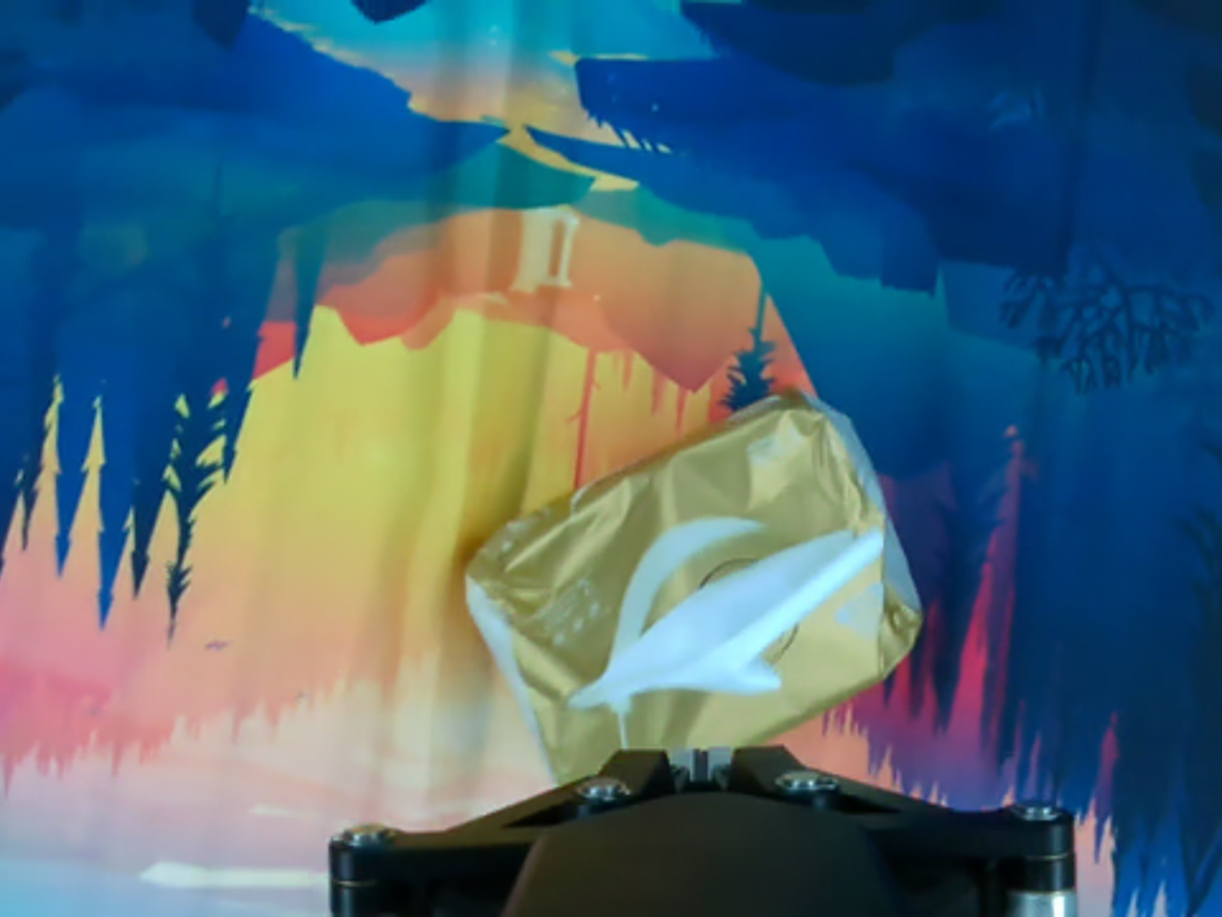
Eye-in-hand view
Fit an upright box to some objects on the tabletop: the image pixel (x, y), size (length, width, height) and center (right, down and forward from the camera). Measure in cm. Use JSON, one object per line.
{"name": "gold tissue pack", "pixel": [747, 579], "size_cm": [13.2, 9.6, 8.8], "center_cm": [2.8, 4.6, 36.4]}

